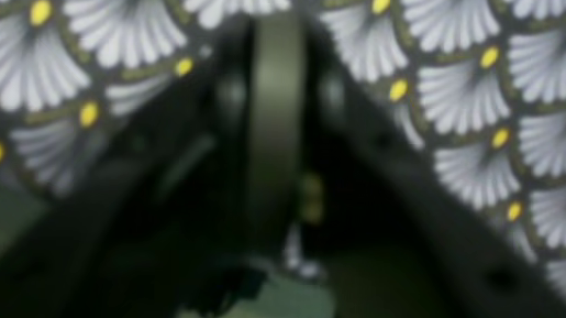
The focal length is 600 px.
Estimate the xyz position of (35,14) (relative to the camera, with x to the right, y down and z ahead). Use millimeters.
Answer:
(-62, -36, 143)

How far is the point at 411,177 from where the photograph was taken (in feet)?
0.277

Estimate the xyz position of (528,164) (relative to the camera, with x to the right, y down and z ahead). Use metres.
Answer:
(0.077, 0.001, 0.192)

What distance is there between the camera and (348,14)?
6.20 inches

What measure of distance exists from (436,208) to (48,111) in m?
0.110

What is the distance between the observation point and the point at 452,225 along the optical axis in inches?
3.06

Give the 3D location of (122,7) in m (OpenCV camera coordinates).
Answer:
(-0.041, -0.038, 0.146)

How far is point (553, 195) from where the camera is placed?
20.0cm

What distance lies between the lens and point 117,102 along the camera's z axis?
0.509ft

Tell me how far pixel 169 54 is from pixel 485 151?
100 millimetres

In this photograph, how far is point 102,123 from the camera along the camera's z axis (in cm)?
15.6

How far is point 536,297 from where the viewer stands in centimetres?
6.8

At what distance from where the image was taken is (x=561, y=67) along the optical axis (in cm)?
17.9

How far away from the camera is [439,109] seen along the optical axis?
0.580 feet
